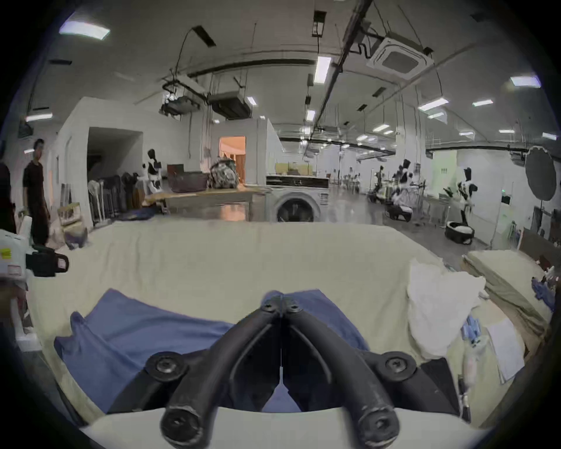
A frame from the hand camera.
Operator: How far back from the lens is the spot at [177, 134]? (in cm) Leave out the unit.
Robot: 482.2
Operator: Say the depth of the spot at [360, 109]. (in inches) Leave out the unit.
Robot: 246.9
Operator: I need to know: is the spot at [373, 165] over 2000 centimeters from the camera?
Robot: no
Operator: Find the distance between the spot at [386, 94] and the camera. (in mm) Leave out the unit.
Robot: 4888
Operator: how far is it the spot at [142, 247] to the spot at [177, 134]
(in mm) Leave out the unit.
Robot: 6358
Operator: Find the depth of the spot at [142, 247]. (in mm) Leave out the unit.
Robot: 562
